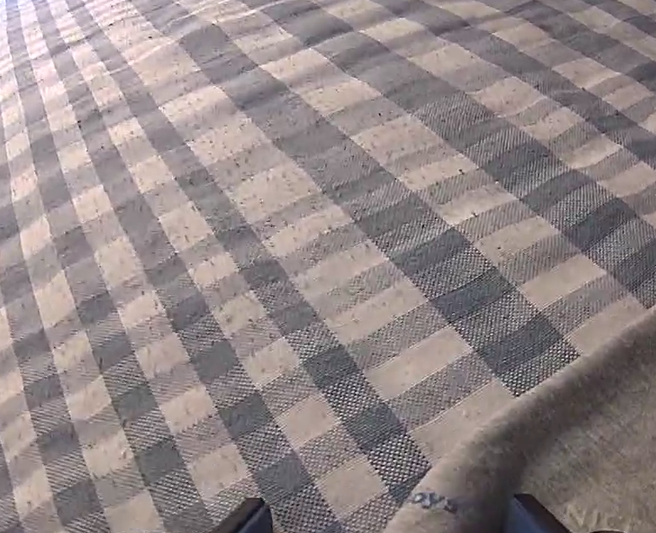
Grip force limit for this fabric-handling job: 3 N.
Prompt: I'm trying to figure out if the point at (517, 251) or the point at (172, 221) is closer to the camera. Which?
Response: the point at (517, 251)

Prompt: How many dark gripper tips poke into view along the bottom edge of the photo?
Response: Two dark gripper tips are visible along the bottom edge.

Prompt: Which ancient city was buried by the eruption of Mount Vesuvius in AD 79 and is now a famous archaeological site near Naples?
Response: Pompeii

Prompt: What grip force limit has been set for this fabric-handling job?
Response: The grip force limit is 3 N.

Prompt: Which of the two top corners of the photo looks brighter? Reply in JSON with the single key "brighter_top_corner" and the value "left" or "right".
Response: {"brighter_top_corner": "left"}

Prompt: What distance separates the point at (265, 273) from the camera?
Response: around 0.228 m

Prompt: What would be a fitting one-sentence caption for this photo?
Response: A checked fabric in bluish grey and beige fills the view, with a plain brownish fabric at the lower right.

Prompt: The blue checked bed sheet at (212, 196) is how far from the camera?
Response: around 0.265 m

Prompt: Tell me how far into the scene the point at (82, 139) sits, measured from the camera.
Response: around 0.323 m

